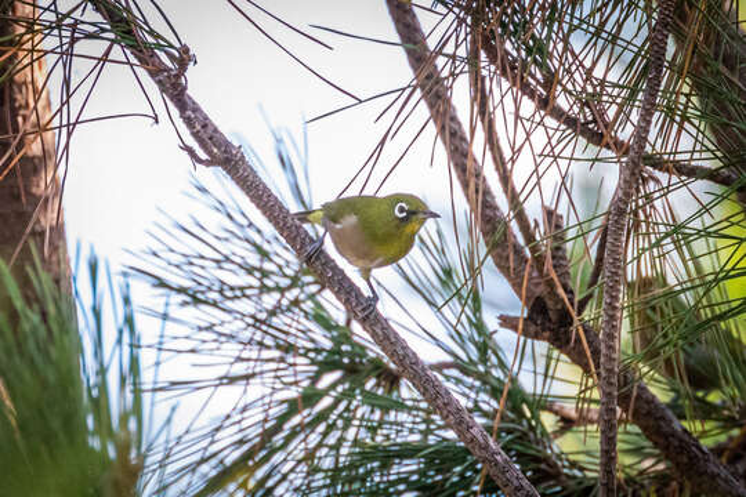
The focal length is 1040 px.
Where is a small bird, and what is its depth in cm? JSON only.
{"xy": [369, 229], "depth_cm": 62.7}
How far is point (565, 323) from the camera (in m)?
0.472
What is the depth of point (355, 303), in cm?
42.3
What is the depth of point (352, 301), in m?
0.424
